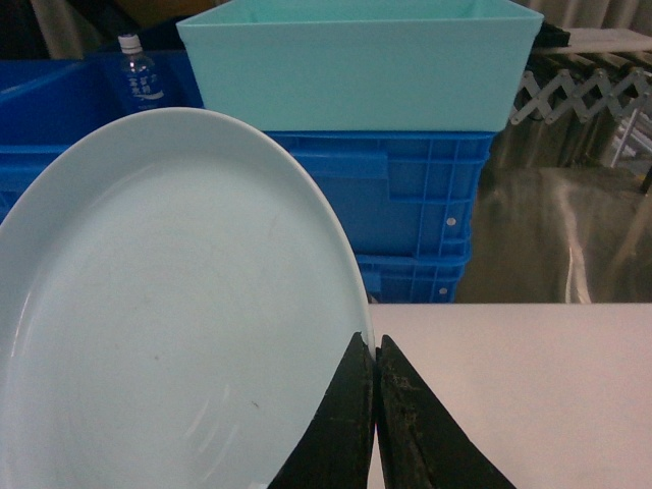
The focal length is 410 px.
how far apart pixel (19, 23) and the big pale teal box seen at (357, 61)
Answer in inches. Approx. 42.3 in
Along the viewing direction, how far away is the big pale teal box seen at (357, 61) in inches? Approx. 14.3 in
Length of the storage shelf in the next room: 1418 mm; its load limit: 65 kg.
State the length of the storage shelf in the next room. 1418 mm
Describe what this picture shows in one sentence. A white plate is held by dark gripper fingers at the edge of a pale tabletop, with blue crates, a light teal bin and a clear bottle behind it.
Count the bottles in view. One bottle
